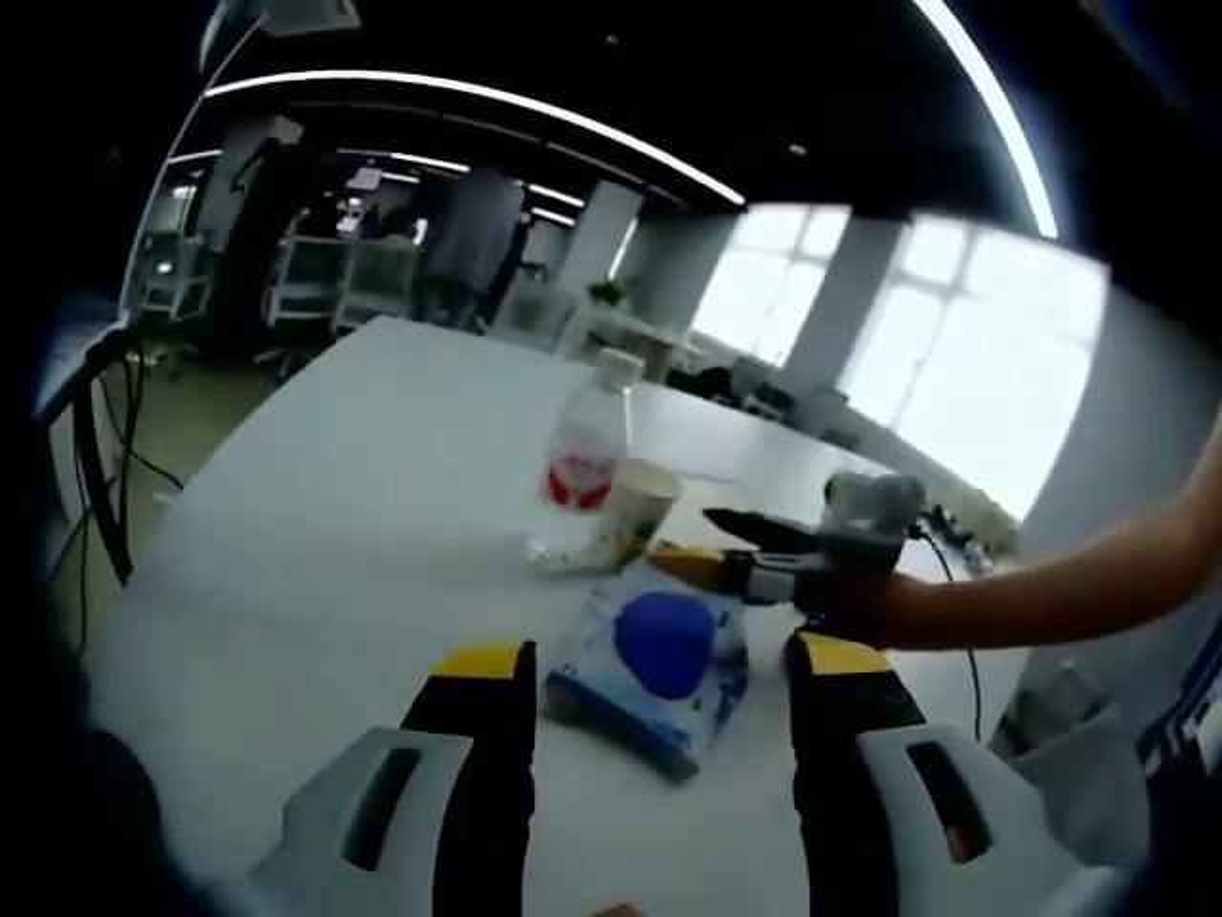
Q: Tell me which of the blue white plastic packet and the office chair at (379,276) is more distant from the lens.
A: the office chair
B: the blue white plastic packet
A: A
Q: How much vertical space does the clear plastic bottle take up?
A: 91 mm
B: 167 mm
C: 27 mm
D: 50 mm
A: B
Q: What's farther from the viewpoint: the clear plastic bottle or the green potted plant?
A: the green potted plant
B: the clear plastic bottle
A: A
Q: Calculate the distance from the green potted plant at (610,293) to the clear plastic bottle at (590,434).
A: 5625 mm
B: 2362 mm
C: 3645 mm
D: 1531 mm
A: C
